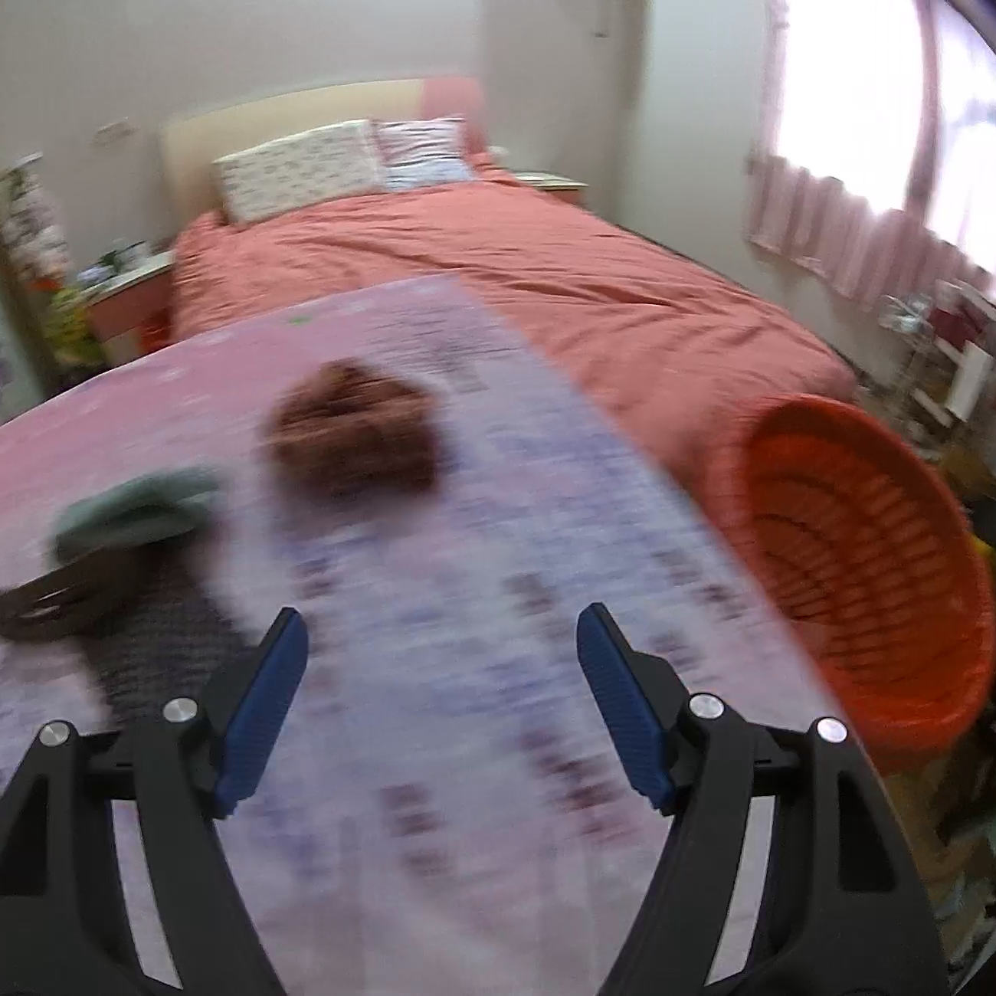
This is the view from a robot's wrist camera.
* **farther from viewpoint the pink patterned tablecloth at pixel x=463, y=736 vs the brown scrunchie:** the brown scrunchie
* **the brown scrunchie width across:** 7.5 cm
